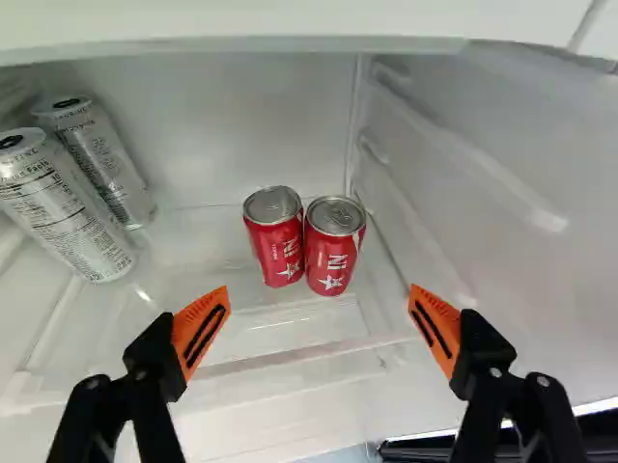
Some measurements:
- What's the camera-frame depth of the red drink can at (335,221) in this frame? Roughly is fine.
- That's 0.21 meters.
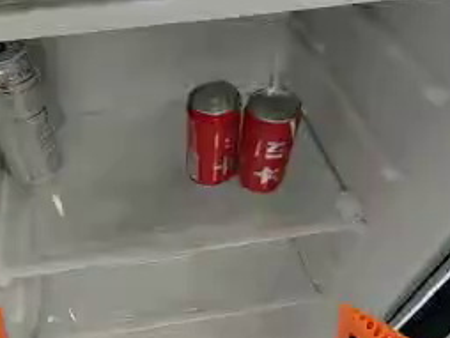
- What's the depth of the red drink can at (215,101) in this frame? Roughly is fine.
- That's 0.42 meters.
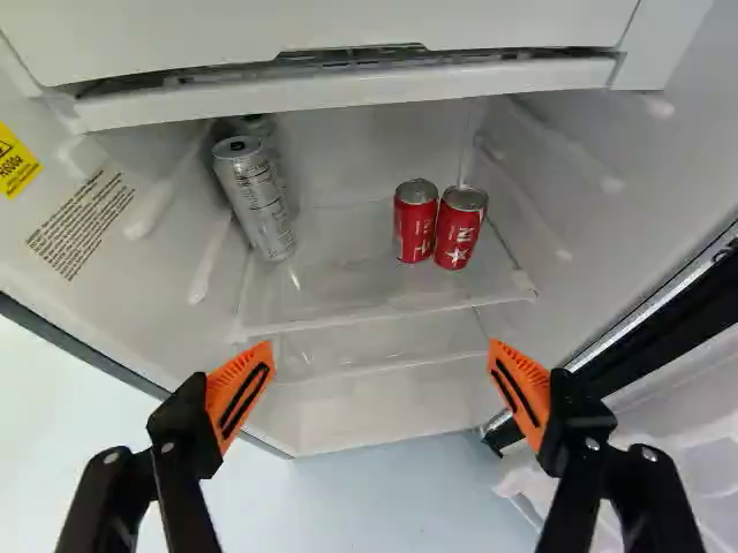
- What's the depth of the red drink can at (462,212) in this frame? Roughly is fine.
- That's 0.32 meters.
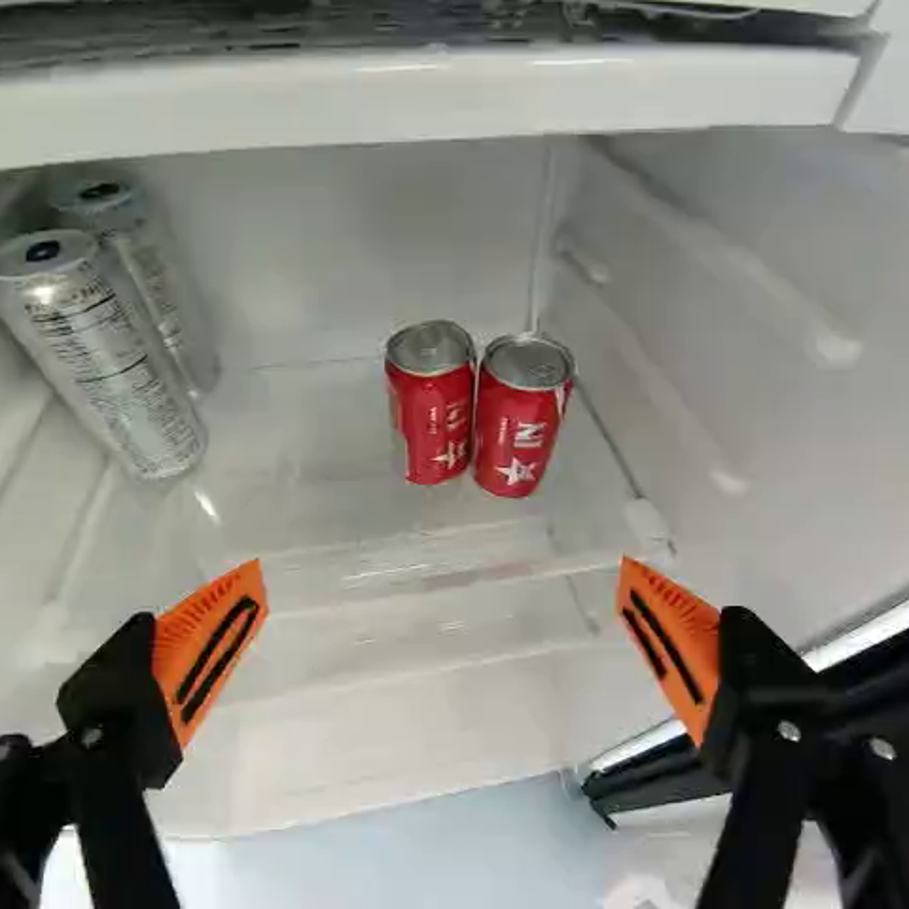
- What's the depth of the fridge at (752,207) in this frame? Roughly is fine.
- That's 0.20 meters.
